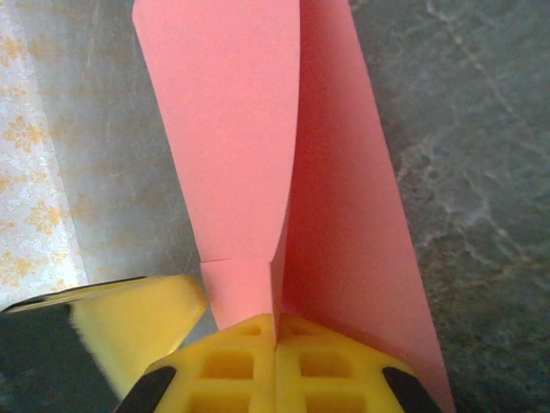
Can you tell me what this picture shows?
A folded piece of pink paper is held by yellow gripper fingers over a dark grey-green, marble-look surface, with a pale floral-patterned strip at the left.

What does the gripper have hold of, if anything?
A folded piece of pink paper

Between the spot at pixel (369, 365) and the paper at (232, 128), how far is it?
73 millimetres

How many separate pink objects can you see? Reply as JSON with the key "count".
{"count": 1}

